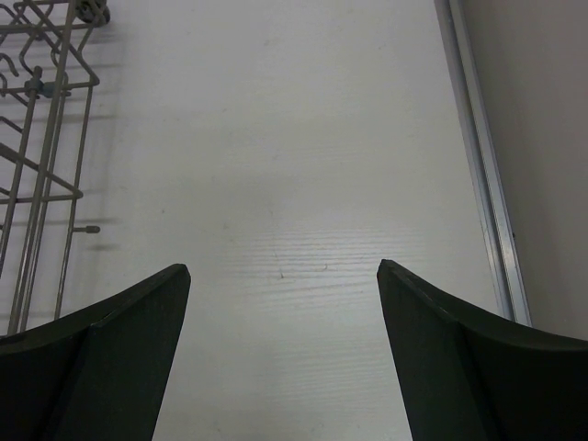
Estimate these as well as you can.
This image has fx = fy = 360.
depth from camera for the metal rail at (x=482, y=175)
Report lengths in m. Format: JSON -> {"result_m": 0.35}
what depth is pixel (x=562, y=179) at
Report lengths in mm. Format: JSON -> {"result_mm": 306}
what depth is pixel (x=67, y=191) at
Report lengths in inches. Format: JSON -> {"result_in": 13}
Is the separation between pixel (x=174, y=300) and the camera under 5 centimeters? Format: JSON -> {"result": false}
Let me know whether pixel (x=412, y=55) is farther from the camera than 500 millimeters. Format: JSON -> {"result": false}
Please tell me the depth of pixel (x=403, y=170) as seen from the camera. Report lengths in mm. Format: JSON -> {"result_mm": 337}
